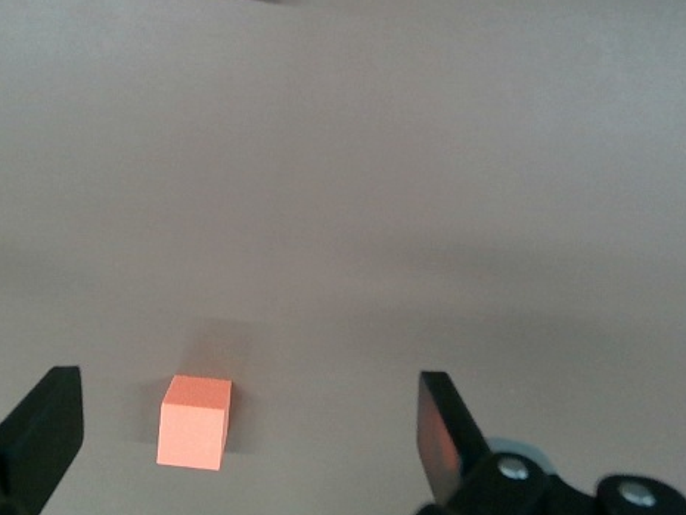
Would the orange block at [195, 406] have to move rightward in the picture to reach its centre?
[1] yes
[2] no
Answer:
1
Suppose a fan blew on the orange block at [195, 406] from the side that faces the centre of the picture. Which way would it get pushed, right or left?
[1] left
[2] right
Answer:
1
